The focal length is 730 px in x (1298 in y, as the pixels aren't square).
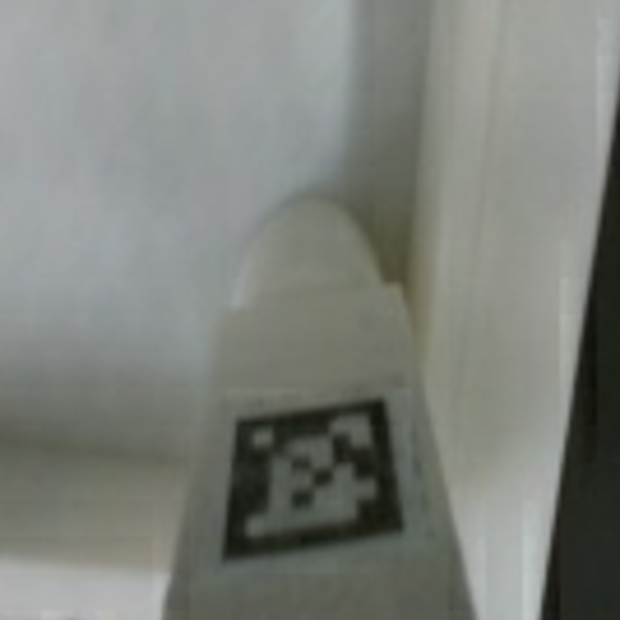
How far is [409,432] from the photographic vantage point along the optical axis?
9.2 centimetres

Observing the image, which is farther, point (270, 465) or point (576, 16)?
point (576, 16)

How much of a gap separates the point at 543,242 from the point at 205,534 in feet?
0.224

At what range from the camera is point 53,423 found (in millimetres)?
155

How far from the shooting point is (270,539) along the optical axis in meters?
0.081

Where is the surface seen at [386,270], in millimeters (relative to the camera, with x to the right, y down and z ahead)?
(16, -5, 150)

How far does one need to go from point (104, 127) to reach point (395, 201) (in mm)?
58

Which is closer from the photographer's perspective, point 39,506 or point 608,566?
point 39,506

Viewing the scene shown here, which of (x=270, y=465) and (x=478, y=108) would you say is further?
(x=478, y=108)

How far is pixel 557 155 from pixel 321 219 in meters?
0.045

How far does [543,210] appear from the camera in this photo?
4.78 inches

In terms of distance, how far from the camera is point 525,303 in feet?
0.409

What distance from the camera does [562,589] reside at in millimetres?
170

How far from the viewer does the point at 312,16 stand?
0.140m

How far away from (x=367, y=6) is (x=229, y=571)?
3.18 inches

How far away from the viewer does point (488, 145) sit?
4.68 inches

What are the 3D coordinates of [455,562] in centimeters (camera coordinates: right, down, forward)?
(1.5, 1.5, 7.6)

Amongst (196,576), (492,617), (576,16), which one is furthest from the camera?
(492,617)

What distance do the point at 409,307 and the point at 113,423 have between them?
0.063 meters

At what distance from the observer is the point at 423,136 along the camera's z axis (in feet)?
0.467

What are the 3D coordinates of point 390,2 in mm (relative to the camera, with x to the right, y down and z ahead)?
(16, -33, 140)

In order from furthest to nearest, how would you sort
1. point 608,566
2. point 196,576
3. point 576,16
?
1. point 608,566
2. point 576,16
3. point 196,576
